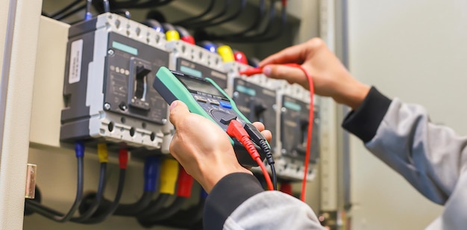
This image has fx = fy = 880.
[request] What's the biggest dimension of the dark sleeve cuff at 368,116 in feet? Use a full sentence.
[reply] Tip to tip, the dark sleeve cuff at 368,116 measures about 0.3 feet.
[request] Report the depth value at the dark sleeve cuff at 368,116. Answer in feet. Use a full sentence.
[reply] In this image, the depth of the dark sleeve cuff at 368,116 is roughly 5.0 feet.
